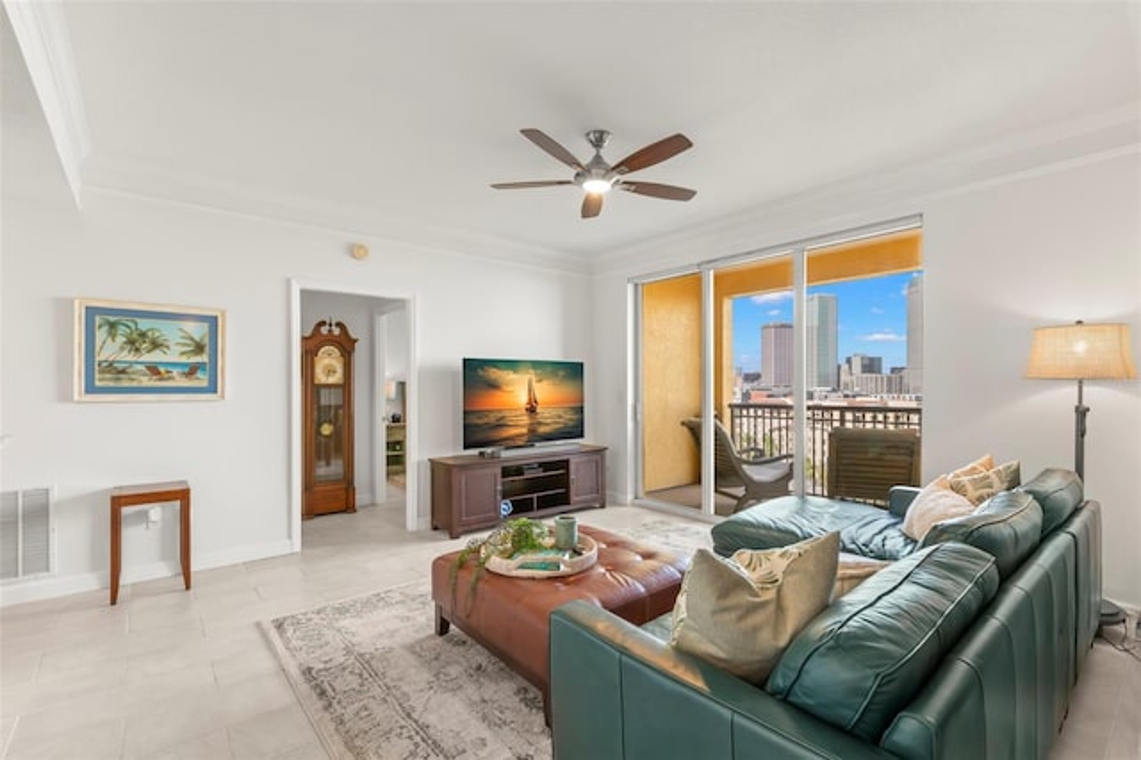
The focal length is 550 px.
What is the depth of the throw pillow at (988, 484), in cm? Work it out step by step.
Edges: (954, 492), (1018, 461)
True size ≈ 34.0 cm
Apparent size = √((1018 − 954)² + (492 − 461)²) = 71 px
Depth = focal length × true size / apparent size = 550 × 34.0 / 71 = 263.4 cm
